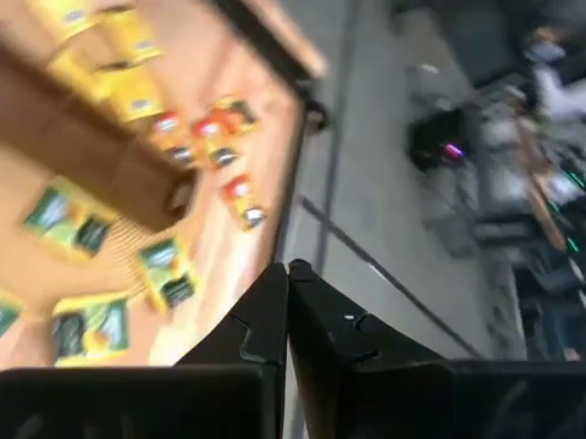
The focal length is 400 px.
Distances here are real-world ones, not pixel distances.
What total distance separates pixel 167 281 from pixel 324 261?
1.779 m

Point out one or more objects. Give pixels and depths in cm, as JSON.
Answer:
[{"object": "sachets", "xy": [68, 221], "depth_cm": 38.4}]

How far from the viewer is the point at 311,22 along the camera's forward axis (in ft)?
9.324

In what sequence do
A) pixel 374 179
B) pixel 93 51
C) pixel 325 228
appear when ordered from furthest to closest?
pixel 374 179 → pixel 325 228 → pixel 93 51

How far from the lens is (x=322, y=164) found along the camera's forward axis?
8.068 ft

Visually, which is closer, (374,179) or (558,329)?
(374,179)

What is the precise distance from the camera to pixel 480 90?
4.543m

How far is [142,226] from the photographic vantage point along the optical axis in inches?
17.87

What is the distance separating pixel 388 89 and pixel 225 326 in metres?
3.861

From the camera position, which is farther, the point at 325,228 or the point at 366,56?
the point at 366,56

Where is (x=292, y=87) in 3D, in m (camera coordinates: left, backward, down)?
(0.003, -0.791, -0.263)

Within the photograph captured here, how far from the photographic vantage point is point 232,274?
21.62 inches

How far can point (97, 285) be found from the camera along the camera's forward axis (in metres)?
0.396

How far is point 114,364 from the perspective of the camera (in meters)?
0.390

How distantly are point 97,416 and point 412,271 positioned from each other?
123.65 inches

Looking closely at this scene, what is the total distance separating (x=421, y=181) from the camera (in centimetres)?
365.9

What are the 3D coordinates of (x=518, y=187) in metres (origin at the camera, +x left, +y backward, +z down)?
(-1.735, -3.244, -0.252)

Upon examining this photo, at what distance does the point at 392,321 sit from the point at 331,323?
2.677 metres
